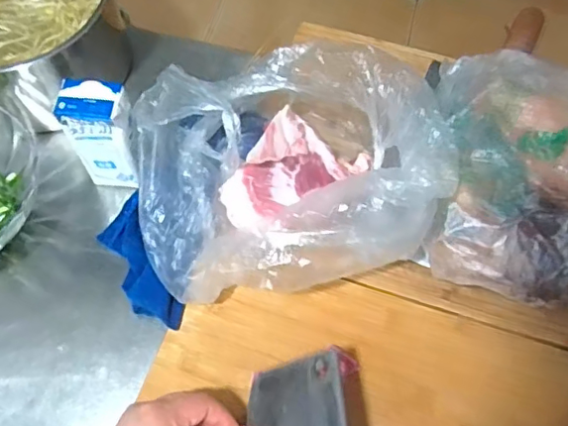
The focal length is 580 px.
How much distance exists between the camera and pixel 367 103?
531 millimetres

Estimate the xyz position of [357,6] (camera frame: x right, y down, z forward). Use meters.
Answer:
(0.270, -0.762, 2.136)

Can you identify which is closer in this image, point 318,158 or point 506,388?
point 506,388

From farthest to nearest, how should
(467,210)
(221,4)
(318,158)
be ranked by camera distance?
(221,4)
(318,158)
(467,210)

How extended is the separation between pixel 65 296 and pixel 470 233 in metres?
0.392

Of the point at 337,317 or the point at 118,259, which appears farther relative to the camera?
the point at 118,259

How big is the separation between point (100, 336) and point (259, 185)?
0.209 m

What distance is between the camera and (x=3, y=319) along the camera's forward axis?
1.830 ft

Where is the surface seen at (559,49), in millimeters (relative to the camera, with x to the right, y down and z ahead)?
(1112, -663, 2366)

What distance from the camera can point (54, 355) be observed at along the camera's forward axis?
537mm

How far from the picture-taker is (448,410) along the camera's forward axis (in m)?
0.499

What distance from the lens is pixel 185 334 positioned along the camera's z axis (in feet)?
1.713

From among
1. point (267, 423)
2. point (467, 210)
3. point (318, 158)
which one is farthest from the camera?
point (318, 158)

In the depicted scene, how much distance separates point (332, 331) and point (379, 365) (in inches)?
1.99

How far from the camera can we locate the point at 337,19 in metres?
2.084

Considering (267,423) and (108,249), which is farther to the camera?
(108,249)

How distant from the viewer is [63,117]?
1.694ft

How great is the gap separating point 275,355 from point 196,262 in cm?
11.1

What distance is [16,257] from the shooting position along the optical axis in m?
0.589

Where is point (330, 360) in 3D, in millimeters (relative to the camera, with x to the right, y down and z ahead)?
(36, 113, 443)

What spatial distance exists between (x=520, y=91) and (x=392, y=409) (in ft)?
0.970

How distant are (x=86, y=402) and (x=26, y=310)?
11.9 centimetres

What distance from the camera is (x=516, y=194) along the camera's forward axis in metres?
0.500
